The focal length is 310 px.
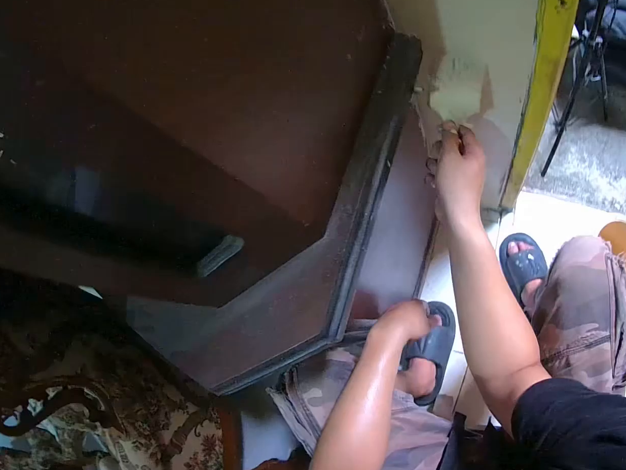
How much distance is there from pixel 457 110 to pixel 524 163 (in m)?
0.312

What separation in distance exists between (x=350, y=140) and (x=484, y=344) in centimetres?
28.8

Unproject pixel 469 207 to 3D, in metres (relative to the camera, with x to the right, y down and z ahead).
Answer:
(0.174, -0.032, 0.317)

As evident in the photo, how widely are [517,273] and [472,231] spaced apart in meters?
0.529

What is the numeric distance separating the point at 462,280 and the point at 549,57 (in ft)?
1.015

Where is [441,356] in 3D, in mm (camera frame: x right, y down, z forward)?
(338, 332, 745)

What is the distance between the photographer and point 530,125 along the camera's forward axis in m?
0.400

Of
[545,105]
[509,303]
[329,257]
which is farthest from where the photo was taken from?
[545,105]

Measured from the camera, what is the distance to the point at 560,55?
0.243 m

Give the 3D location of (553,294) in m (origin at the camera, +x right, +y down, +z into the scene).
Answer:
(0.309, 0.079, 0.312)

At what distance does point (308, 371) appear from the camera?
43.2 centimetres

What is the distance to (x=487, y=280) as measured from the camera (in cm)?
31.4

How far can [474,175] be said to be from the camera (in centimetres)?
31.2

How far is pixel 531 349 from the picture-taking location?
0.300 meters

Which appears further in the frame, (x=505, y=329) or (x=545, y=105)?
(x=545, y=105)

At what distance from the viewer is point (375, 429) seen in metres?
0.341

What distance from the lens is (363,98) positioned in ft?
0.988

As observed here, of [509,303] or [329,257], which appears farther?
[509,303]

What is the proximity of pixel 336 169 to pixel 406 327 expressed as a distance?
0.809ft

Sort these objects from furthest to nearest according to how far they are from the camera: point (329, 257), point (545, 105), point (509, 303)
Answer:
point (545, 105), point (509, 303), point (329, 257)

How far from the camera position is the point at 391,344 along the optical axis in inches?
15.27

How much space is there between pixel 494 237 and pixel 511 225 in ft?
0.212
